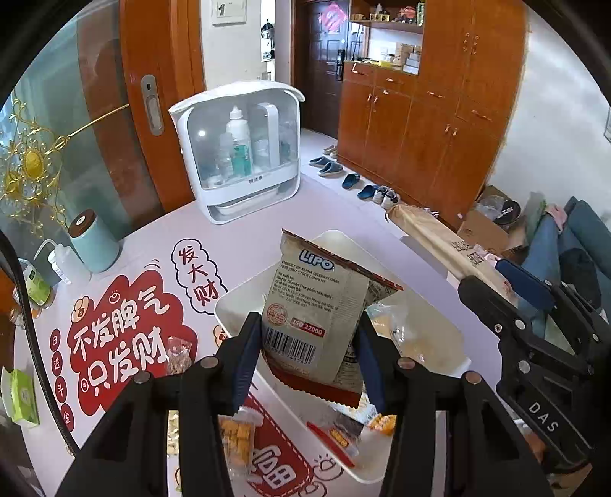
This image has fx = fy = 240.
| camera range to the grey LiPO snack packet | 10.6 cm |
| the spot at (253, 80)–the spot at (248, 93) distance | 6.0 cm |
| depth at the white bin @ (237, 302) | 31.7 cm |
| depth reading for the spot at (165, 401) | 6.2 cm |
